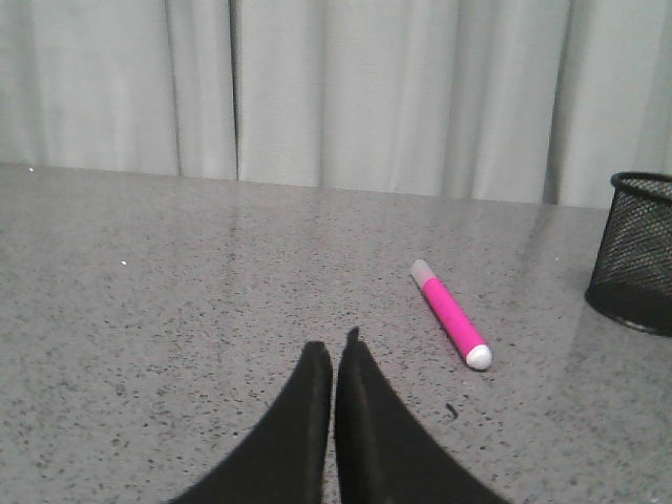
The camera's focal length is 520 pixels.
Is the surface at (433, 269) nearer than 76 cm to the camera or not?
yes
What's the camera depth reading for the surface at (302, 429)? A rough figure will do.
Maybe 8 cm.
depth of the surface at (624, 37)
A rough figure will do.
61 cm from the camera.
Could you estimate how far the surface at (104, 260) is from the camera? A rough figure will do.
Roughly 40 cm.
